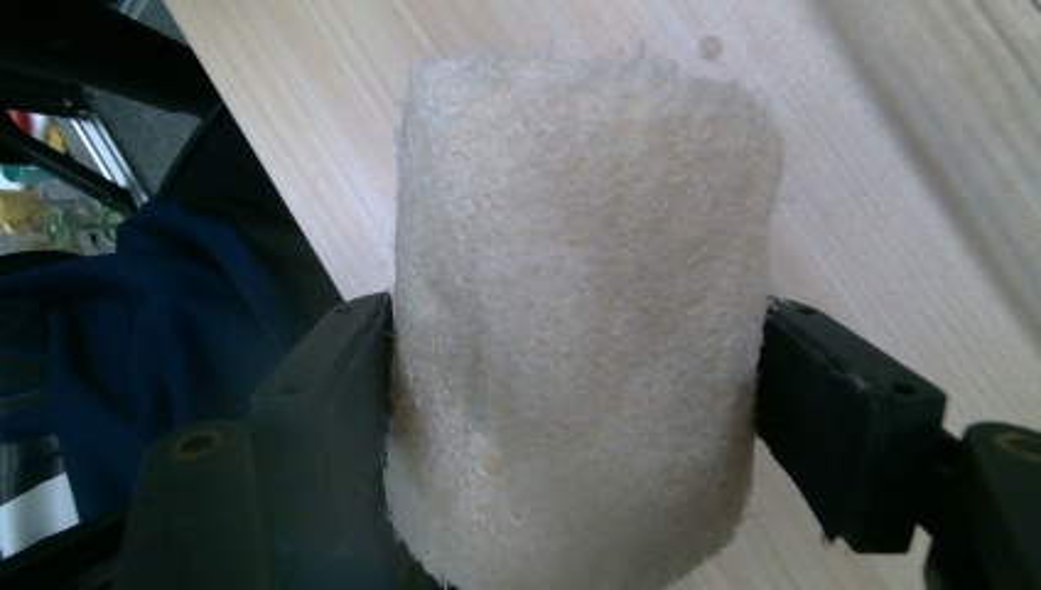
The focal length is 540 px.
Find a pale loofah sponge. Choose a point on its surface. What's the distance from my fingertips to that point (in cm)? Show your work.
Where the fingertips would meet: at (561, 325), depth ≈ 11.2 cm
Pale loofah sponge: at (590, 168), depth ≈ 6.6 cm
Ahead = object depth − fingertip depth = 6.6 − 11.2 = -4.6 cm
Right of the fingertips ≈ 0.0 cm
Down from the fingertips ≈ -2.2 cm
Total distance = √(ahead² + right² + down²) = √((-4.6)² + 0.0² + (-2.2)²) = 5.1 cm
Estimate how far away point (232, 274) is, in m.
0.293
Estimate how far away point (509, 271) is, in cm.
7.0
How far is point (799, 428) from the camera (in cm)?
8.2
